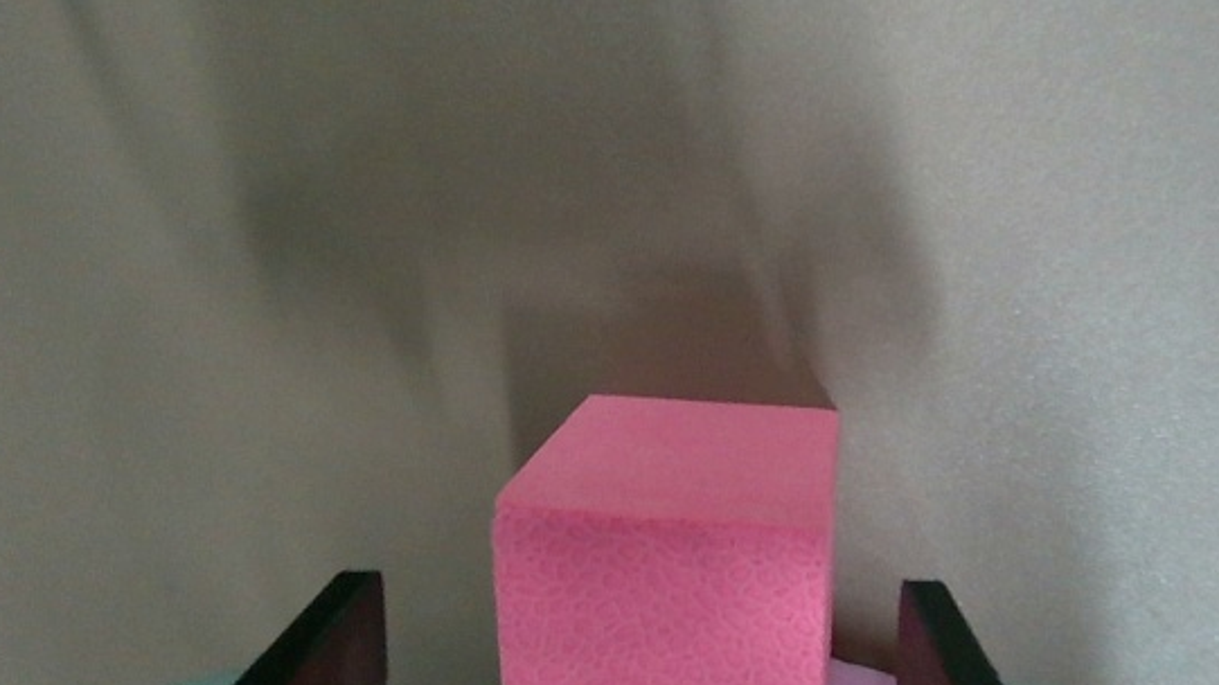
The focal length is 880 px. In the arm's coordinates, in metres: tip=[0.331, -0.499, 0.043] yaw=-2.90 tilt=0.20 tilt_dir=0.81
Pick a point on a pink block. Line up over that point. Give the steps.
Pink block: pixel (663, 532)
Where the gripper would land: (643, 623)
Error right in the image ≈ 0.006 m
Error up in the image ≈ 0.022 m
Image right, in the arm's axes = (cos(yaw), sin(yaw)) = (cos(-2.90), sin(-2.90)) = (-0.971, -0.239)
Image up, in the arm's axes = (-sin(yaw), cos(yaw)) = (0.239, -0.971)
Move = error right * image right + error up * image up = 0.006 * (-0.971, -0.239) + 0.022 * (0.239, -0.971) = (-0.001, -0.023) m
Goal = tip + move = (0.331, -0.499) + (-0.001, -0.023) = (0.330, -0.522) m
Distance to move = sqrt((-0.001)^2 + (-0.023)^2) = 0.023 m
Lined up before moving (within 0.02 m)? 0.023 >= 0.02, so no
